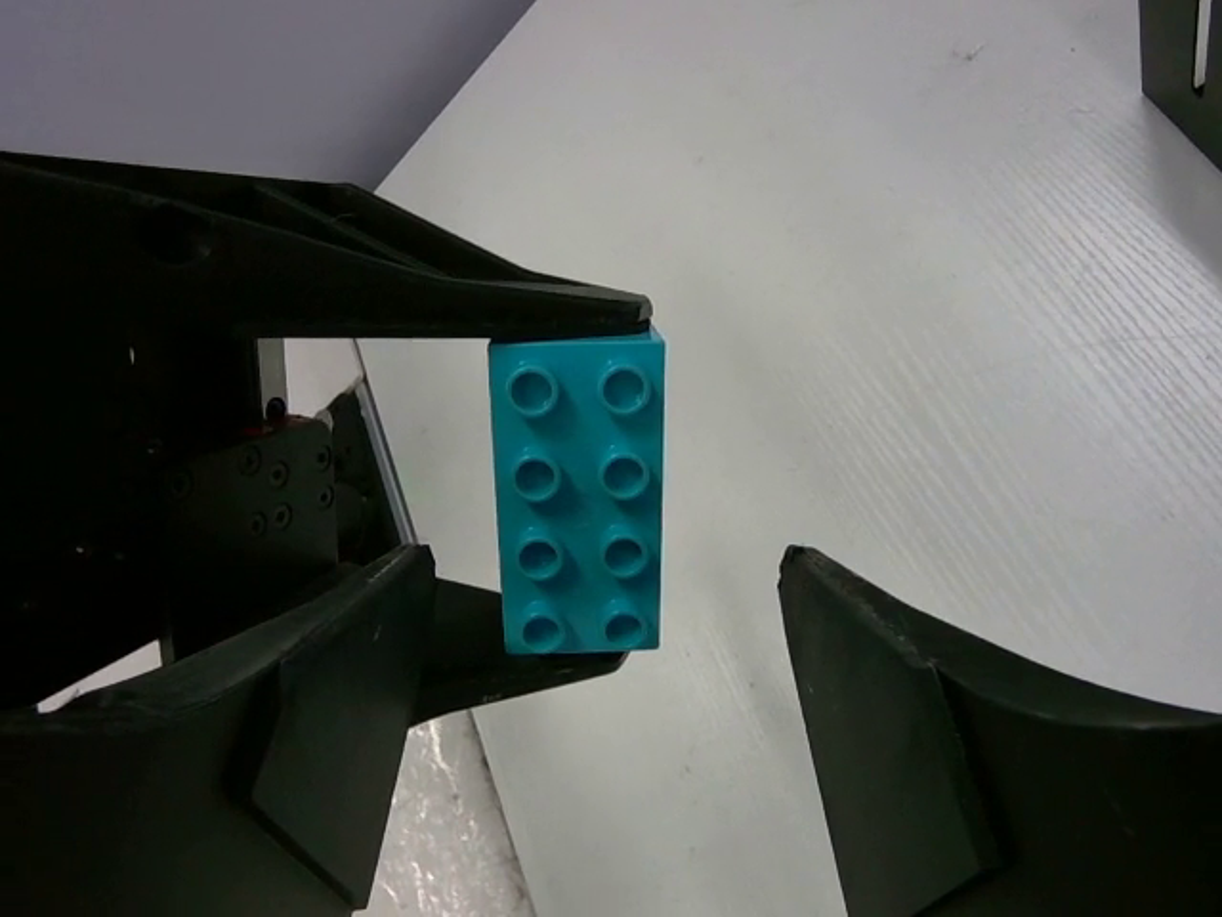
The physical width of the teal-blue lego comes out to 3.1 cm.
